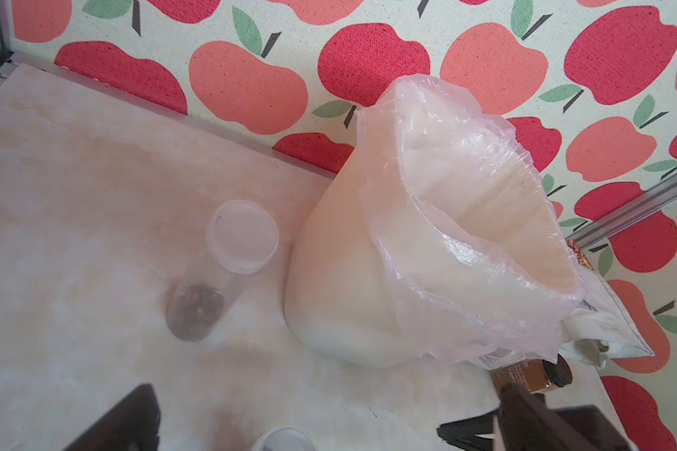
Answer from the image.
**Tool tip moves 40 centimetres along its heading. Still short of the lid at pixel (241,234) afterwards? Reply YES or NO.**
NO.

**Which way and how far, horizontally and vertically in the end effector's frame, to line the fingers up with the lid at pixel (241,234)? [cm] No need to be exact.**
Move the gripper 7 centimetres to the left and 5 centimetres down.

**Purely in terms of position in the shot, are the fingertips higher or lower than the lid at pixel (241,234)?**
In the shot, the fingertips appear lower than the lid at pixel (241,234).

